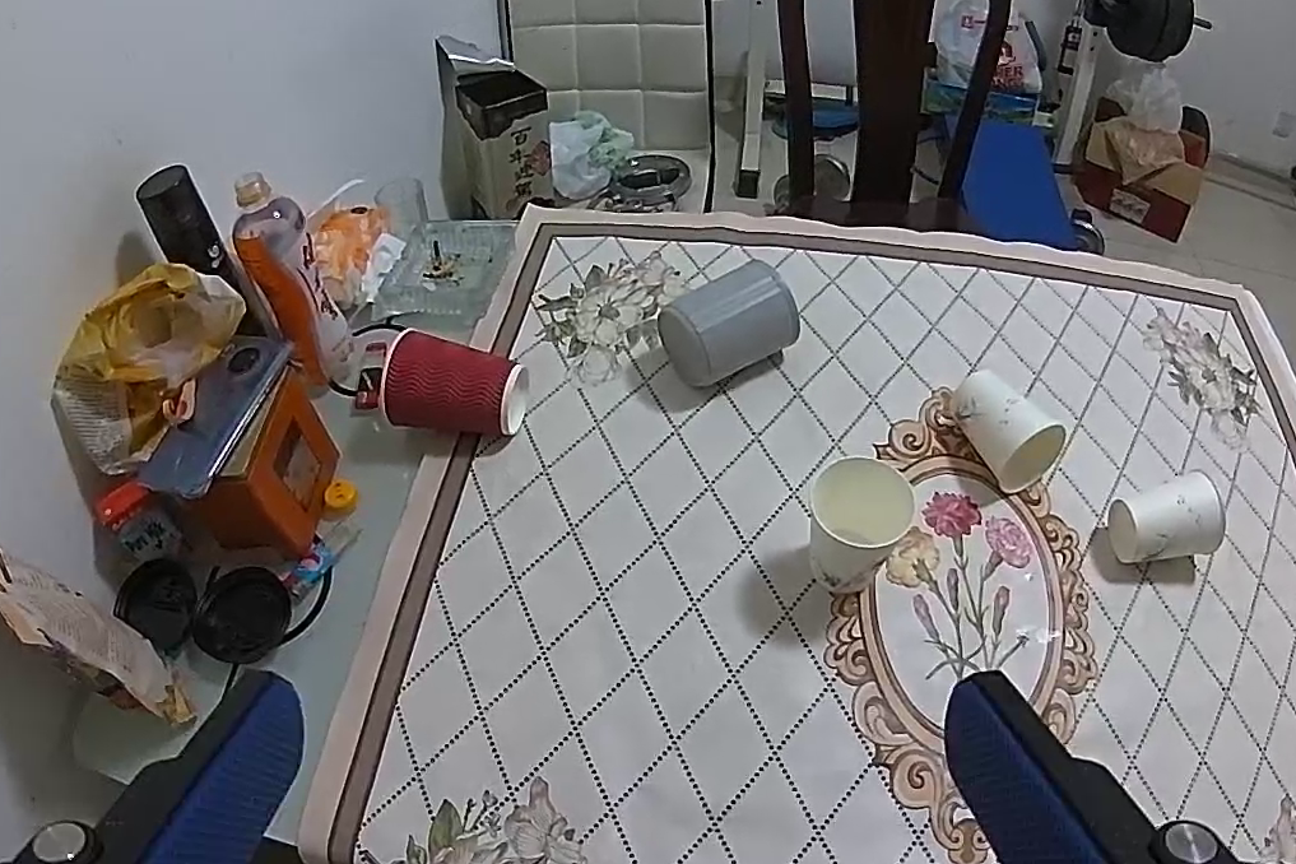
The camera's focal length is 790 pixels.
In the image, the red ribbed cup at (x=451, y=382) is, relative to the cream cup at (x=856, y=523), on the left.
As the camera sees it, getting the grey cup at (x=729, y=338) to the white cup at (x=1009, y=412) takes a move of 22.5 cm right, 6.3 cm down and 7.2 cm back.
The cream cup at (x=856, y=523) is the target; the vertical direction the red ribbed cup at (x=451, y=382) needs to travel in the image is down.
